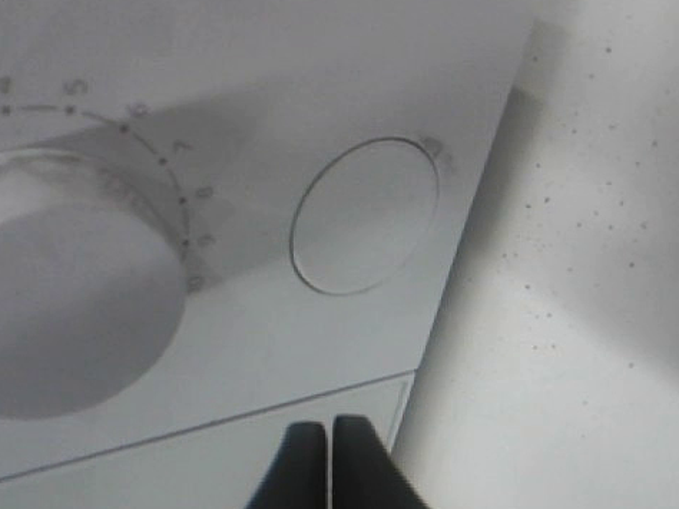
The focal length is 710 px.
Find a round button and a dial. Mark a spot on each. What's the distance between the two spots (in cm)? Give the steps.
Round button: at (364, 217), depth ~ 13.7 cm
Dial: at (40, 304), depth ~ 9.4 cm
Difference in the image plane ~ 4.8 cm
Depth difference = 13.7 - 9.4 = 4.3 cm
Total distance = sqrt(difference in the image plane**2 + depth difference**2) = sqrt(4.8**2 + 4.3**2) = 6.4 cm
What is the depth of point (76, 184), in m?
0.095
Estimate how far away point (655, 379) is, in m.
0.142
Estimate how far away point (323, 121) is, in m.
0.121
